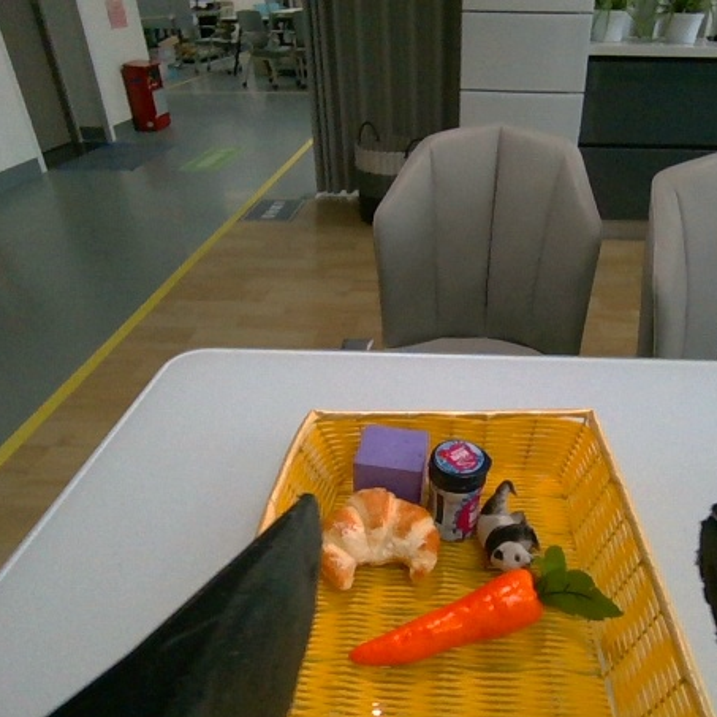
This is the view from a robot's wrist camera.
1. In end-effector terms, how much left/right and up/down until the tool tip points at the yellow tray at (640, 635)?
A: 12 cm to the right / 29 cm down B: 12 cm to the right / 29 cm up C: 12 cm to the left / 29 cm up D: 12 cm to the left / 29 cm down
A
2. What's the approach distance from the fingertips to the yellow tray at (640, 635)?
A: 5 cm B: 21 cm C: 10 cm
B
